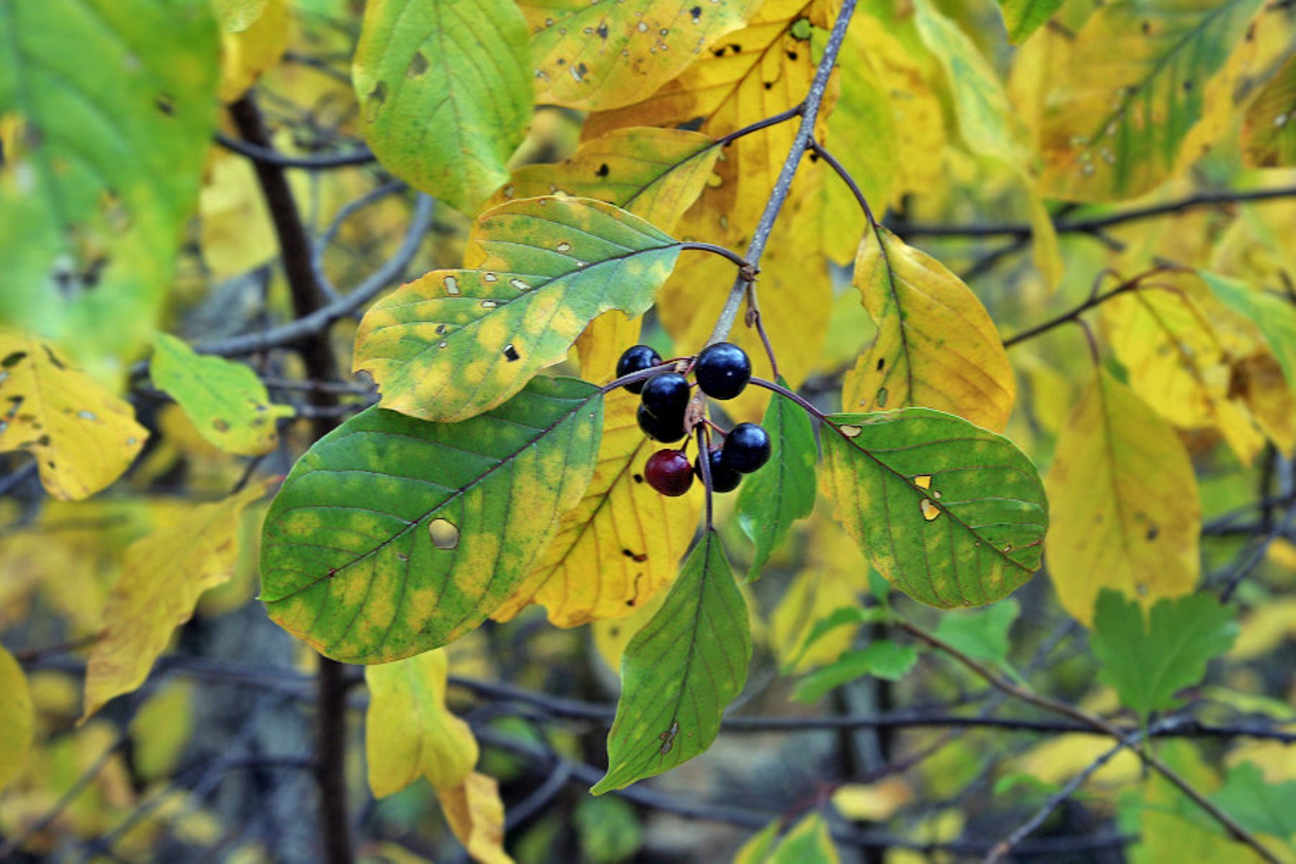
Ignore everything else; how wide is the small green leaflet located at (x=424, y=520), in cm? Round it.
That'd be about 3cm.
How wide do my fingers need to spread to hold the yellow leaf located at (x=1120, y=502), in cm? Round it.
I'd put it at 4cm.
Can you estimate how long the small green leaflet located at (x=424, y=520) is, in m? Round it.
Maybe 0.05m.
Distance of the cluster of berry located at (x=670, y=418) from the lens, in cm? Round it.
I'd estimate 18cm.
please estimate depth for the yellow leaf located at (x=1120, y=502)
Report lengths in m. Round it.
The depth is 0.31m.
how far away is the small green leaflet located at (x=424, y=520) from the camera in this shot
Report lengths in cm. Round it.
18cm from the camera.
